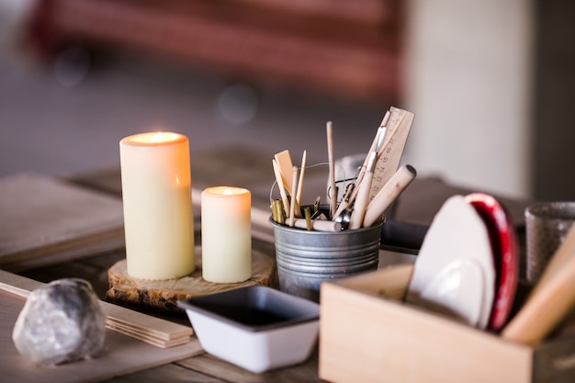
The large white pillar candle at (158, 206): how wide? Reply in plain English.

The large white pillar candle at (158, 206) is roughly 0.08 m across.

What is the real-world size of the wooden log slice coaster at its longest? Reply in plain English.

The longest visible dimension of the wooden log slice coaster is 0.20 m.

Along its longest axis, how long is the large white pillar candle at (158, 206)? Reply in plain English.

The longest side of the large white pillar candle at (158, 206) is approximately 0.17 m.

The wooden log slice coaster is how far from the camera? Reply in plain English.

Along the camera's viewing axis, the wooden log slice coaster is 1.71 m out.

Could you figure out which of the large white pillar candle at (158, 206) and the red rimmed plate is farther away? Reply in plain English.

For the large white pillar candle at (158, 206) versus the red rimmed plate, the deeper object is the large white pillar candle.

